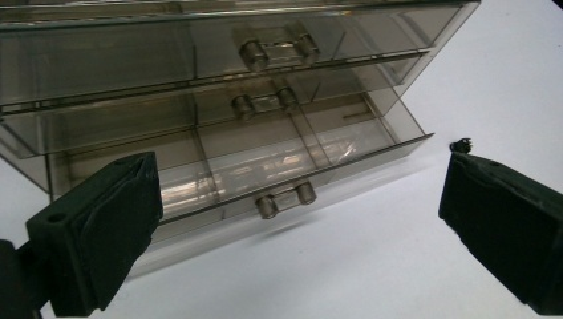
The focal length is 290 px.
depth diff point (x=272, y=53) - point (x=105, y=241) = 2.5 in
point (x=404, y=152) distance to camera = 8.1 in
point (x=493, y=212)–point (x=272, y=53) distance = 3.9 in
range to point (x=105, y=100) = 4.5 in
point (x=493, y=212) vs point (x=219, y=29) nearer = point (x=493, y=212)
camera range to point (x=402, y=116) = 8.4 in
